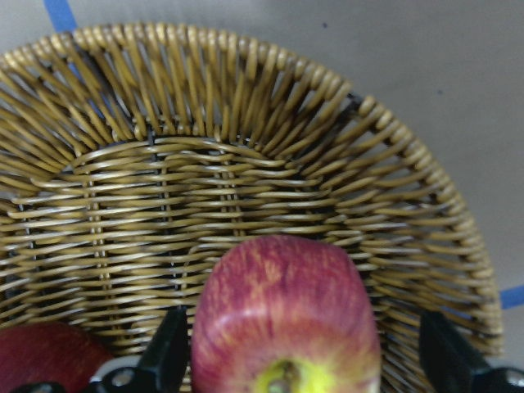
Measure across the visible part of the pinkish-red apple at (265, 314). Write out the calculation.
True span ≈ 5.6 cm
Opposite edges: (196, 314), (373, 314)
Span in pixels = 373 - 196 = 177 px
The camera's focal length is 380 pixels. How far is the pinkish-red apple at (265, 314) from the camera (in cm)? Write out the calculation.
Distance from the camera = focal length × true span / span in pixels = 380 × 5.6 / 177 = 12.0 cm
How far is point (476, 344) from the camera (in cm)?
14.1
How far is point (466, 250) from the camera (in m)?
0.132
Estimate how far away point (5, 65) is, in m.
0.119
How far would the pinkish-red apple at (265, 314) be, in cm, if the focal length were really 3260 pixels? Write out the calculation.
Distance from the camera = focal length × true span / span in pixels = 3260 × 5.6 / 177 = 103.1 cm
